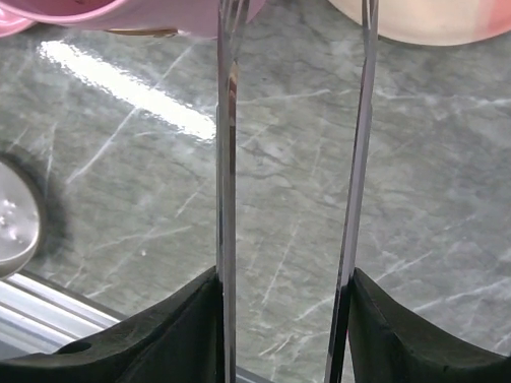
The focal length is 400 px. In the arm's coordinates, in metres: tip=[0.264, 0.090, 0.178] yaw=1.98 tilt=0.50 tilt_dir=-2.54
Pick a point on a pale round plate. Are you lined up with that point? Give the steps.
Pale round plate: at (441, 14)
Spot straight below the gripper: (317, 167)
Gap right in the picture ≈ 0.078 m
Gap up in the picture ≈ 0.102 m
Picture right, in the arm's axes = (cos(yaw), sin(yaw)) = (cos(1.98), sin(1.98)) = (-0.398, 0.917)
Picture up, in the arm's axes = (-sin(yaw), cos(yaw)) = (-0.917, -0.398)
Move = gap right · picture right + gap up · picture up = 0.078 · (-0.398, 0.917) + 0.102 · (-0.917, -0.398) = (-0.125, 0.031) m
New position = tip + move = (0.264, 0.090) + (-0.125, 0.031) = (0.139, 0.121) m
Length of the move = √((-0.125)² + 0.031²) = 0.129 m
Lined up (within 0.02 m)? 0.129 ≥ 0.02, so no
